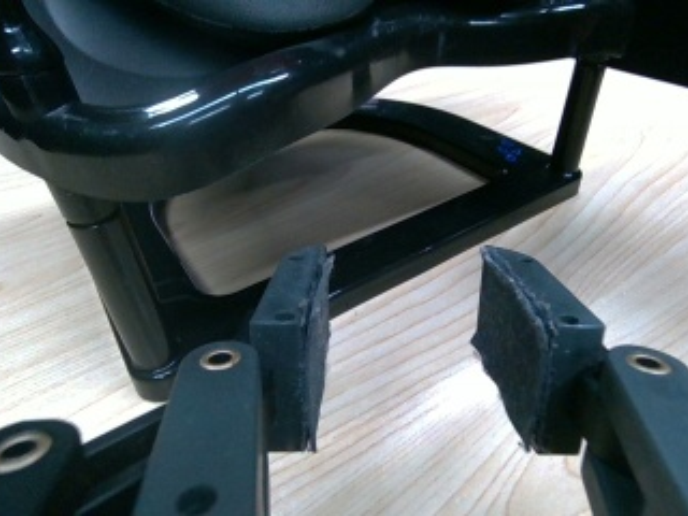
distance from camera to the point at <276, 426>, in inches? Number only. 3.1
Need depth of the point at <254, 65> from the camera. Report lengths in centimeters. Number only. 13.3
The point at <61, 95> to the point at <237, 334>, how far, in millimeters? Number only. 104
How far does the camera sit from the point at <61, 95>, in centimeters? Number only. 11.5
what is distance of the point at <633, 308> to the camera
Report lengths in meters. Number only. 0.205
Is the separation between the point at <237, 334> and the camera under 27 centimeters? yes
